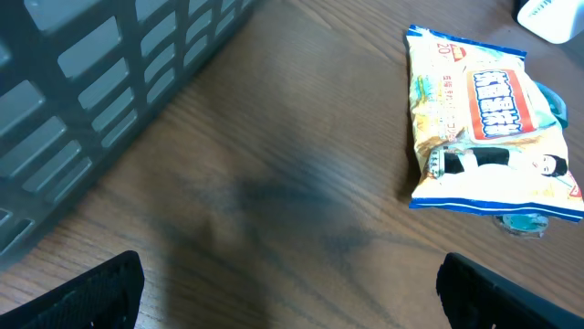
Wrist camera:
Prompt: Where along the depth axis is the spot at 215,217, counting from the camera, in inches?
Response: 7.9 inches.

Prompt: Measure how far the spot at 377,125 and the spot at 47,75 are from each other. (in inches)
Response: 9.3 inches.

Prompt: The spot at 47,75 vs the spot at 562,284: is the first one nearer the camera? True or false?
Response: True.

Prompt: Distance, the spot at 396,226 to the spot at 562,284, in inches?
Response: 6.9 inches.

